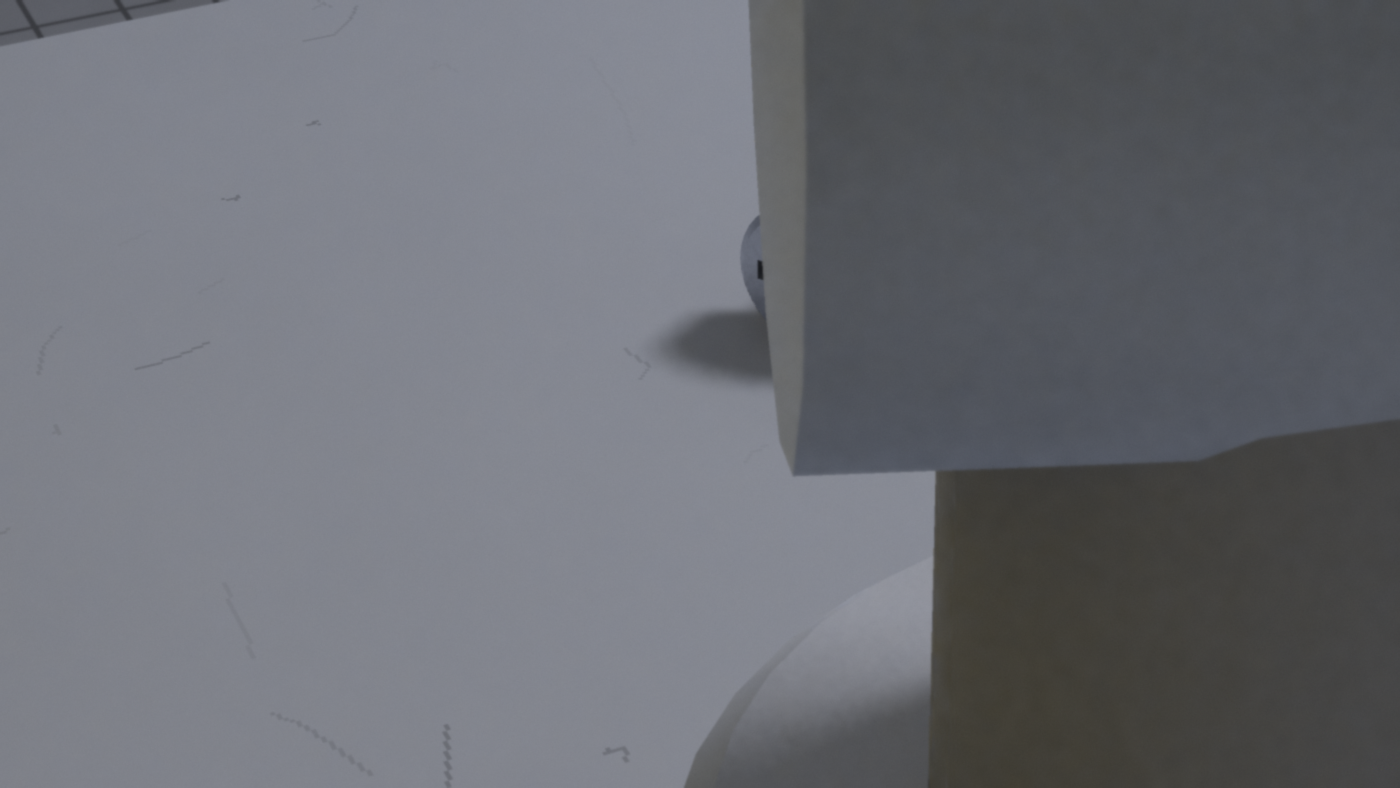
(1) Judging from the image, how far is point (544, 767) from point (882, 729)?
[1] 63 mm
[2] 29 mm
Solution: [1]
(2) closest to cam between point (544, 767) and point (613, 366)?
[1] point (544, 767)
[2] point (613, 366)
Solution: [1]
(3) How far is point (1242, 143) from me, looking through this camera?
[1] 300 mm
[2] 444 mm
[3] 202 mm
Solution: [3]
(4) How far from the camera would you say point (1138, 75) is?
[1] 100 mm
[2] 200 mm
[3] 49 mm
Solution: [2]
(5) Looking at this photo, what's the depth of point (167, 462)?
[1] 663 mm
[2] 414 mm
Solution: [2]
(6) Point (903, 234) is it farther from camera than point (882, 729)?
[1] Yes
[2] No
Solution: [2]
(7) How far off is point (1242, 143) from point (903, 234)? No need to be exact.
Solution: 23 mm
